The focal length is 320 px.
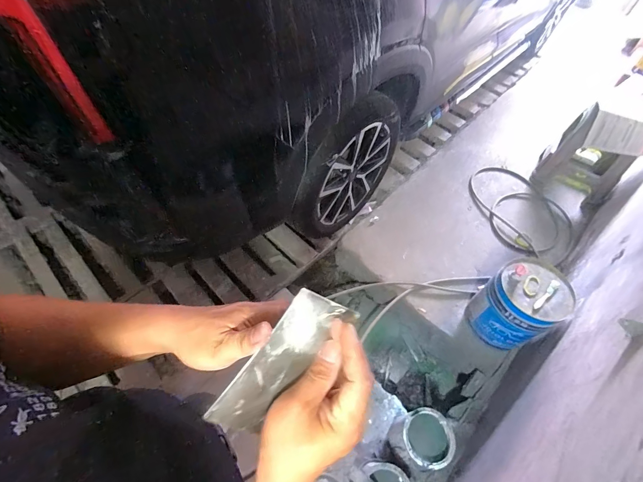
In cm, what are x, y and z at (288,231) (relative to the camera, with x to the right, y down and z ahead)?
(-17.0, -5.0, 164.2)

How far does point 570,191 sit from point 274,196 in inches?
75.25

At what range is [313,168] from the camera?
1.160 metres

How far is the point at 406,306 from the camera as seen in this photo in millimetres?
1563

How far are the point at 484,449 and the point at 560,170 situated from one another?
1786 mm

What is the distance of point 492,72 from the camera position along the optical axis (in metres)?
2.362

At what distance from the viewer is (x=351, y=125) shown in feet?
3.908

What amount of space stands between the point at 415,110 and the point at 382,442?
61.03 inches

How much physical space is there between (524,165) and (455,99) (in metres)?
0.713

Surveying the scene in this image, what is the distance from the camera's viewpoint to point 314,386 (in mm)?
258

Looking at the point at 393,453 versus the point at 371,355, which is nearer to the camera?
the point at 393,453

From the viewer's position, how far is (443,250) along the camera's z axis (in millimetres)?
1723

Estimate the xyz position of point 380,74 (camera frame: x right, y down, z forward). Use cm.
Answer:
(19.4, -54.7, 105.6)

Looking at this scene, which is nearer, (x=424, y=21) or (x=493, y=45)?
(x=424, y=21)

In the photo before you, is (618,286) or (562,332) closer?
(618,286)

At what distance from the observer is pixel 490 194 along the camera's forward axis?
2025mm

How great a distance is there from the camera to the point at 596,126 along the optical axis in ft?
5.990

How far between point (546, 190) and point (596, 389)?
1628 mm

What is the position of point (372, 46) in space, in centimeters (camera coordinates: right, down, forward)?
(15.1, -58.0, 95.8)

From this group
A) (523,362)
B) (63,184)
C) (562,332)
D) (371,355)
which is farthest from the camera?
(371,355)

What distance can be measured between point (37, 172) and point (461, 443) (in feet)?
5.171

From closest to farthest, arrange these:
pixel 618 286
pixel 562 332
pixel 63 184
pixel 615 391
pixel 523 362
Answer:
1. pixel 615 391
2. pixel 63 184
3. pixel 618 286
4. pixel 562 332
5. pixel 523 362

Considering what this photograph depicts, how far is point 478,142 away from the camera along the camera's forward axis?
2.297m
